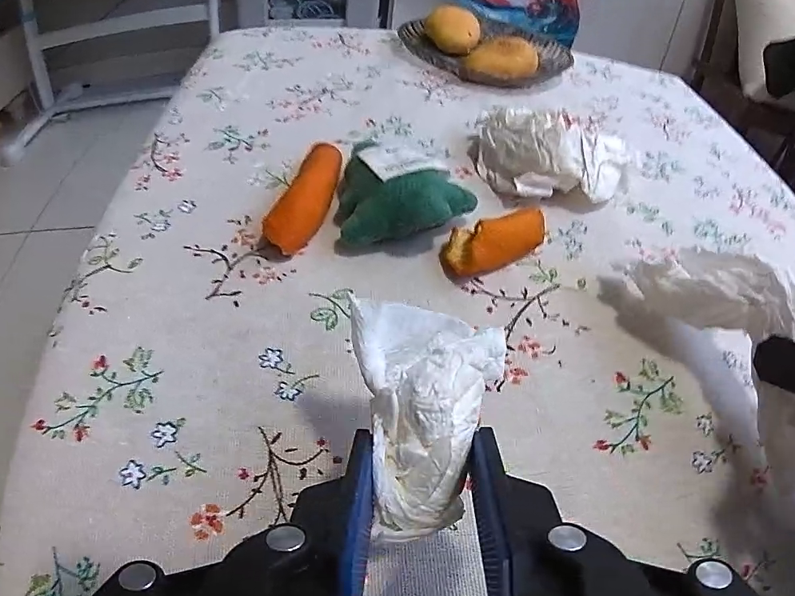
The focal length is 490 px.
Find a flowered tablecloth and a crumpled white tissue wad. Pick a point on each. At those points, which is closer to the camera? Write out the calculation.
Flowered tablecloth: at (165, 392), depth: about 15.2 cm
Crumpled white tissue wad: at (421, 407), depth: about 11.1 cm
Comparison: 11.1 < 15.2
Closer to the camera: crumpled white tissue wad
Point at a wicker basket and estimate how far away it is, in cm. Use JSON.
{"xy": [548, 61], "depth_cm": 37.2}
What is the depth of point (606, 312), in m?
0.21
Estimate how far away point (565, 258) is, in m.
0.23
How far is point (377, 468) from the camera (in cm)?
10.5
